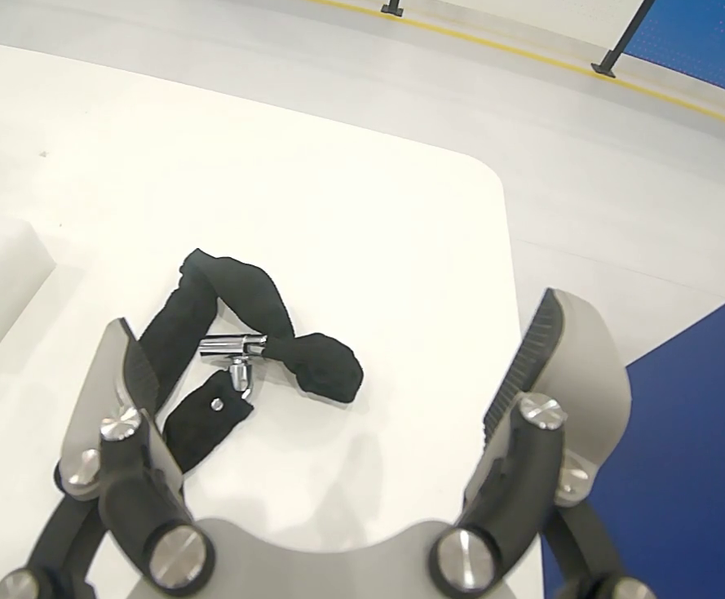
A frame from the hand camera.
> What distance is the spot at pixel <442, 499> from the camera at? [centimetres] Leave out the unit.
25.3
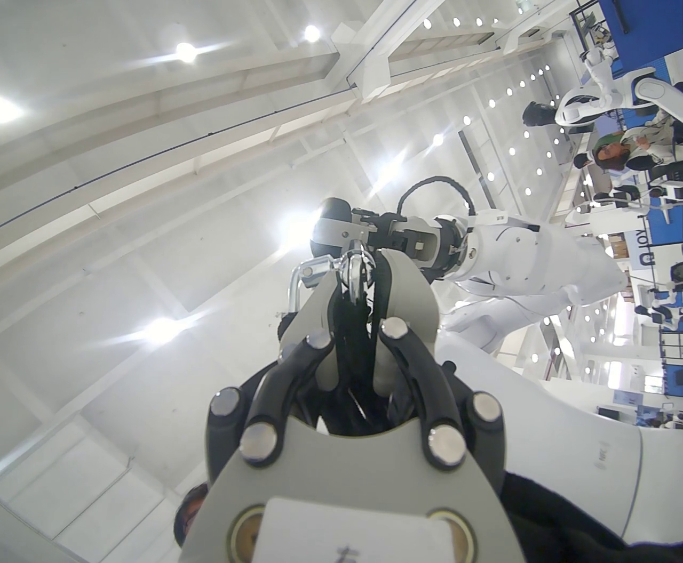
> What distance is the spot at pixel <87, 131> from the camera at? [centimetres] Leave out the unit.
222.6
